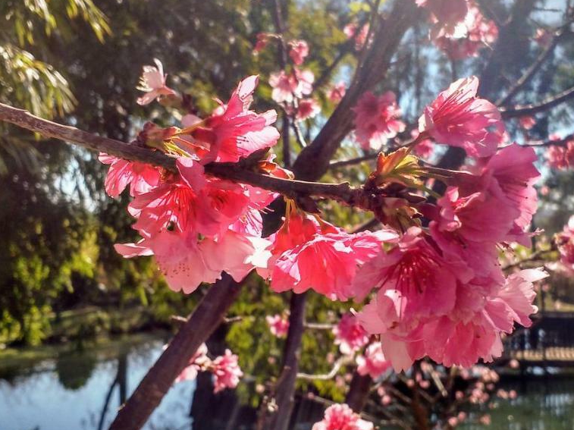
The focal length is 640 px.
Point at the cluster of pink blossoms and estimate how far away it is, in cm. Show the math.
Pixel: (456, 270)
Edge pixels: (394, 367), (532, 149)
Apparent size = sqrt((532 - 394)**2 + (367 - 149)**2) = 258 px
Real size ~ 11.3 cm
Depth = focal length * real size / apparent size = 640 * 11.3 / 258 = 28.0 cm
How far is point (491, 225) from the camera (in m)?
0.271
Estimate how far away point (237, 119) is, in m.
0.304
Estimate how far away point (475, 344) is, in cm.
30.0
